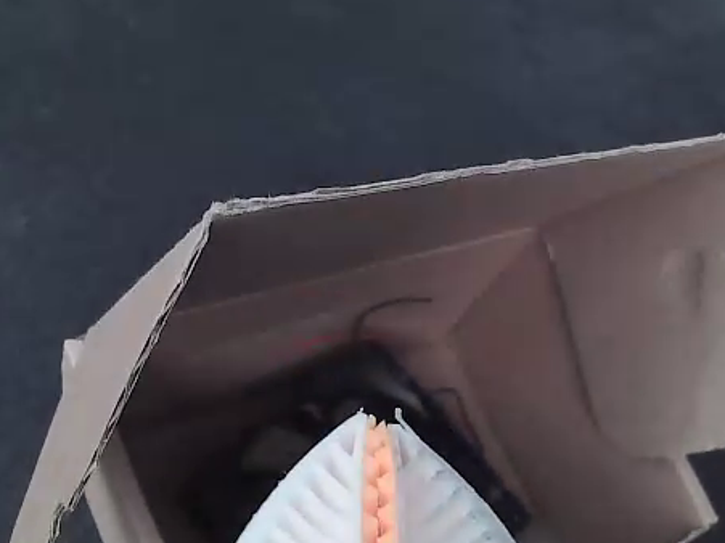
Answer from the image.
<question>Which has the lower depth value, the surface at column 671, row 108 or the surface at column 87, row 211?</question>
<answer>The surface at column 87, row 211.</answer>
<question>Which is farther from the spot the photo was taken from, the surface at column 674, row 69 or the surface at column 147, row 174?</question>
<answer>The surface at column 674, row 69.</answer>
<question>Give the depth of the surface at column 171, row 182 relative to the camera.</question>
<answer>38.8 cm.</answer>
<question>Looking at this photo, what's the depth of the surface at column 471, row 362?</question>
<answer>36.2 cm.</answer>
<question>Can you tell how far the surface at column 254, row 323 is from the camera?</question>
<answer>27.6 cm.</answer>
